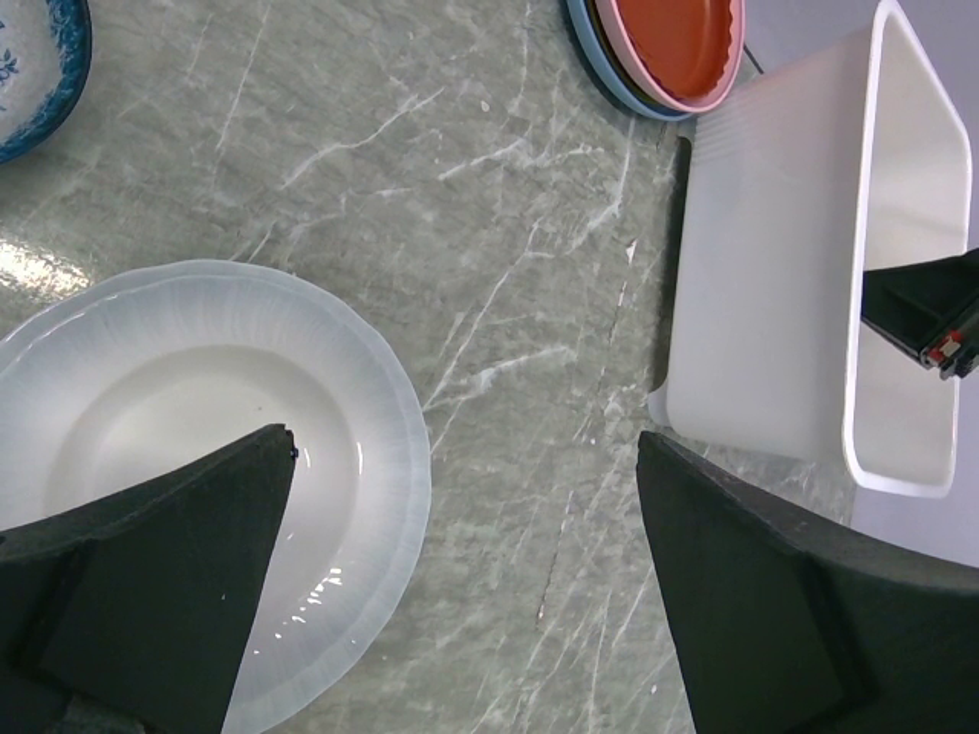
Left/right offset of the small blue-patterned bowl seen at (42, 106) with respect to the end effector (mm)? 152 mm left.
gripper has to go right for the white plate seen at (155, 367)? No.
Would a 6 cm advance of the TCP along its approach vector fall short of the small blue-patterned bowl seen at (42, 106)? Yes.
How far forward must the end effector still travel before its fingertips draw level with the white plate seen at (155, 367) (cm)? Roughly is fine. 7 cm.
